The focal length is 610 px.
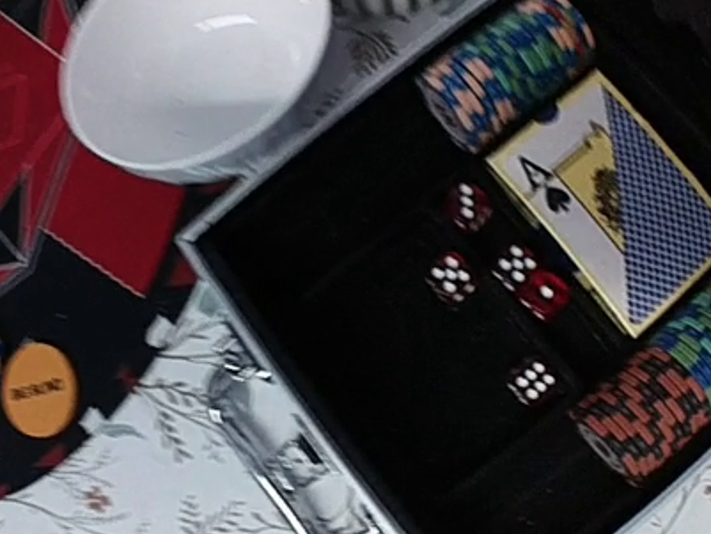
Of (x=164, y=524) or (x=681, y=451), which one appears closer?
(x=681, y=451)

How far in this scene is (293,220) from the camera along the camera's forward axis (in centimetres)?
25.0

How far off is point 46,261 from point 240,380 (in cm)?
12.8

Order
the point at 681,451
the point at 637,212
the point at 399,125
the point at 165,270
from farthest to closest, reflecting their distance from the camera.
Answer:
the point at 165,270 > the point at 399,125 > the point at 637,212 > the point at 681,451

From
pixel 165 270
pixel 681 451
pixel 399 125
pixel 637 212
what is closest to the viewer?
pixel 681 451

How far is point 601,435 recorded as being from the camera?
0.19m

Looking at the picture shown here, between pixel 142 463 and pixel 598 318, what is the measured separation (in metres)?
0.21

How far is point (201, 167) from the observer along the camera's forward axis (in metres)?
0.22

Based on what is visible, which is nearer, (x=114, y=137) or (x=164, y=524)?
(x=114, y=137)

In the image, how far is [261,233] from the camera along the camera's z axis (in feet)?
0.81

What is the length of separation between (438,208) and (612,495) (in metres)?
0.13

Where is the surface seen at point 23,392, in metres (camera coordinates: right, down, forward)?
(-0.172, 0.065, 0.278)

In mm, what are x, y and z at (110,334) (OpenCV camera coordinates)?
(-119, 32, 278)

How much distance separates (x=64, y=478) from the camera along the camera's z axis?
27.0 centimetres

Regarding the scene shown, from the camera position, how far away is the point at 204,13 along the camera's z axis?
257 mm

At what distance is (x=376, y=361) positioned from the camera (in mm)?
245

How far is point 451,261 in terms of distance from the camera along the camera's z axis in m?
0.24

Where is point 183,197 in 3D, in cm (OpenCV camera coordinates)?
(-8.3, -3.4, 28.5)

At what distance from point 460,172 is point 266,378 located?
4.77 inches

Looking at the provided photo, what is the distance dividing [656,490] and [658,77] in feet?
0.54

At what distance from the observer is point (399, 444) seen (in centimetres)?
23.8

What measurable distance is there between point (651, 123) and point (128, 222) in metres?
0.25
